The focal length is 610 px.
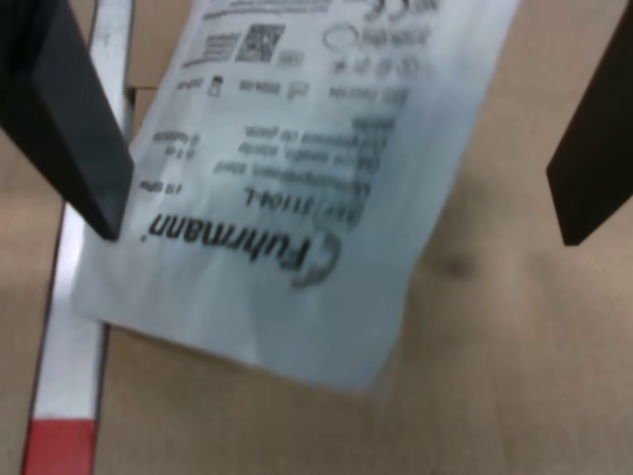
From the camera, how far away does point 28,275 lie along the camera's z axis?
0.122 metres

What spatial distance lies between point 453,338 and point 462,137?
0.041 meters

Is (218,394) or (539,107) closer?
(218,394)

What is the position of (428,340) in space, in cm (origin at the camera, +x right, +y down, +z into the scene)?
(2.2, 2.1, 12.5)

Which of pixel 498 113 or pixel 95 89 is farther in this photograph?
pixel 498 113

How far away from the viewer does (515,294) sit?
13.2 cm

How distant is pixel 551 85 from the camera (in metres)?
0.159

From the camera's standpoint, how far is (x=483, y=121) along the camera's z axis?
0.498 feet

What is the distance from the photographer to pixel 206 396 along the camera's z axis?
4.54 inches

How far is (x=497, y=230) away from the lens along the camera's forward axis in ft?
0.453

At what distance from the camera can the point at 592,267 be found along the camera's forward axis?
5.38 inches

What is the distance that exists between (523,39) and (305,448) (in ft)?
0.396

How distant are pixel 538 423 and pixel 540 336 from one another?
0.018 m

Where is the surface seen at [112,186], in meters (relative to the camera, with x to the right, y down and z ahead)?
(-0.037, -0.009, 0.110)

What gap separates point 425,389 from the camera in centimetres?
12.0

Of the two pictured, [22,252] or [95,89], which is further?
[22,252]
